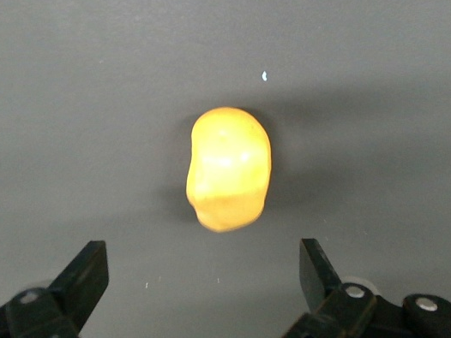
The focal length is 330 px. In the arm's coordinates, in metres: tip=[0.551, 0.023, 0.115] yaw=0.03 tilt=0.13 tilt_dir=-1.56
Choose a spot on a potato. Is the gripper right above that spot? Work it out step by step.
Potato: at (229, 169)
Where the gripper would land: (211, 202)
Gap right in the picture ≈ 0.014 m
Gap up in the picture ≈ 0.025 m
Picture right, in the arm's axes = (cos(yaw), sin(yaw)) = (cos(0.03), sin(0.03)) = (1.000, 0.030)
Picture up, in the arm's axes = (-sin(yaw), cos(yaw)) = (-0.030, 1.000)
Move = gap right × picture right + gap up × picture up = 0.014 × (1.000, 0.030) + 0.025 × (-0.030, 1.000) = (0.013, 0.025) m
Target = tip + move = (0.551, 0.023) + (0.013, 0.025) = (0.564, 0.048) m
Length of the move = √(0.013² + 0.025²) = 0.028 m
Lined up (within 0.02 m)? 0.028 ≥ 0.02, so no
